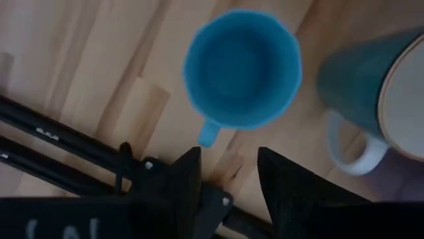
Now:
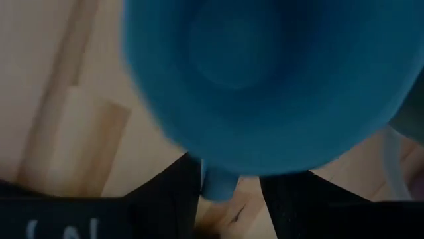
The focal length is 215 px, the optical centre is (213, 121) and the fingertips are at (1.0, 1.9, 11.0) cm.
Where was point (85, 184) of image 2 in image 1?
[136, 142]
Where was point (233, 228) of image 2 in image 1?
[233, 183]
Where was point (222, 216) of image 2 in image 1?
[226, 172]
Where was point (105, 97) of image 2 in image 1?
[157, 84]
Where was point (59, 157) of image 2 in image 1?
[122, 122]
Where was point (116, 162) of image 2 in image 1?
[157, 127]
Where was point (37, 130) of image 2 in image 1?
[111, 104]
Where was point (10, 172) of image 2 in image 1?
[91, 132]
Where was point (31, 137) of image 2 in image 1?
[107, 109]
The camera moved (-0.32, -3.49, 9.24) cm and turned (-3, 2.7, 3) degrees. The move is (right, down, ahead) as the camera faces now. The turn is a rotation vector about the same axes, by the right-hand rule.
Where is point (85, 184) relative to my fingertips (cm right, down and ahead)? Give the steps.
In image 1: (136, 142)
Lens distortion: small
Without the rotation = (136, 142) rotated by (3, -2.7, -3) degrees = (126, 135)
Parallax in y = 135 - 184 = -49 px
Pixels from centre = 135 - 121 = 14 px
Depth = (focal length * move down - pixels from centre * move ahead) / parallax = (215 * (-3.49) - 14 * 9.24) / (-49) = (-750.35 - 129.36) / (-49) = -879.71 / (-49) = 18.0 cm
Right of the camera = (x - centre x) * depth / focal length = (85 - 213) * 18.0 / 215 = -10.7 cm
Down from the camera = (y - centre y) * depth / focal length = (184 - 121) * 18.0 / 215 = 5.3 cm
Offset = (right, down, depth) - fingertips = (-10.7, 5.3, 18.0) - (1.0, 1.9, 11.0) = (-11.7, 3.4, 7.0) cm
Between the fingers? no
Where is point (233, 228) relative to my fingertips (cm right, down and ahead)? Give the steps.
In image 1: (233, 183)
Lens distortion: small
Without the rotation = (233, 183) rotated by (3, -2.7, -3) degrees = (225, 170)
Parallax in y = 170 - 228 = -58 px
Pixels from centre = 170 - 121 = 49 px
Depth = (focal length * move down - pixels from centre * move ahead) / parallax = (215 * (-3.49) - 49 * 9.24) / (-58) = (-750.35 - 452.76) / (-58) = -1203.11 / (-58) = 20.7 cm
Right of the camera = (x - centre x) * depth / focal length = (233 - 213) * 20.7 / 215 = 1.9 cm
Down from the camera = (y - centre y) * depth / focal length = (228 - 121) * 20.7 / 215 = 10.3 cm
Offset = (right, down, depth) - fingertips = (1.9, 10.3, 20.7) - (1.0, 1.9, 11.0) = (0.9, 8.4, 9.7) cm
Between the fingers? no
